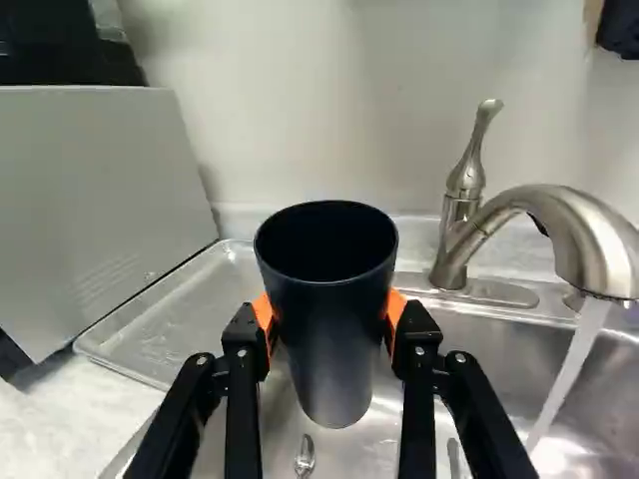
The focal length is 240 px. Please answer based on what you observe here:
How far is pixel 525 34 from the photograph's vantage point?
30.4 cm

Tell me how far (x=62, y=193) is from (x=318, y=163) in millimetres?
372

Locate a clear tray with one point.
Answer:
(165, 319)

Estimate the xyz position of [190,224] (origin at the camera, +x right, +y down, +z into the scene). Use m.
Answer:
(-0.276, -0.053, 0.472)

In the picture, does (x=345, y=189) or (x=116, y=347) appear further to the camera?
(x=345, y=189)

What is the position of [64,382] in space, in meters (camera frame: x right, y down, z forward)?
(-0.327, 0.164, 0.281)

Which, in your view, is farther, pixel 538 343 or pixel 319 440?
pixel 319 440

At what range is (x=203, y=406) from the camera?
0.11 meters

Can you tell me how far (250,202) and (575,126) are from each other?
59.2cm

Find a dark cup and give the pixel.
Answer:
[334,349]

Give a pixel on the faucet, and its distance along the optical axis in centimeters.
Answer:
(580, 235), 14.7 centimeters

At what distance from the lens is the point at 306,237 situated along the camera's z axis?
167mm

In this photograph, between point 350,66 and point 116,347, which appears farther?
point 350,66

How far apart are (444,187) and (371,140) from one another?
156mm

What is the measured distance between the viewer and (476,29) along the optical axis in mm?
316

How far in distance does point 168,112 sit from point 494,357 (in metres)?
0.67

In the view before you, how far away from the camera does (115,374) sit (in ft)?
0.95

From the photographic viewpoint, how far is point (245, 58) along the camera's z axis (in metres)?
0.41

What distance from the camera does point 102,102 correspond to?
30.9 centimetres

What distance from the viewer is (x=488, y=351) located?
1.184 ft
